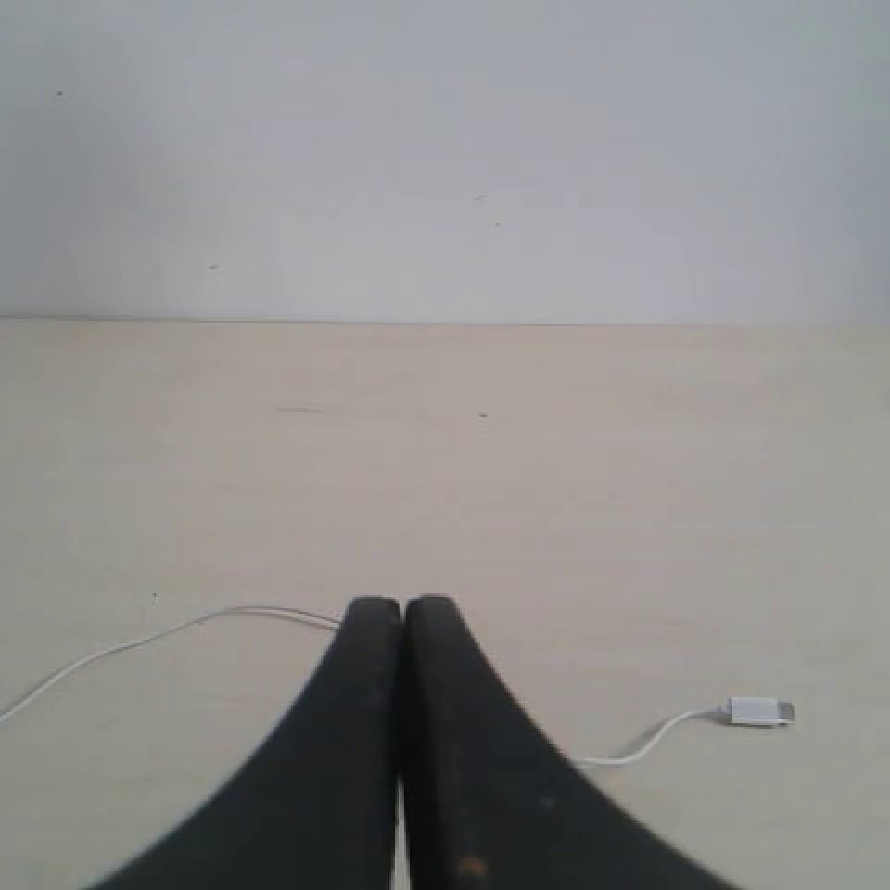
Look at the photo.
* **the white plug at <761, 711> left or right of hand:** Right.
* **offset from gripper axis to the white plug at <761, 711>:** Right by 14.6 centimeters and down by 16.8 centimeters.
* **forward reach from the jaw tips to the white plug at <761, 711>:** 20.0 centimeters.
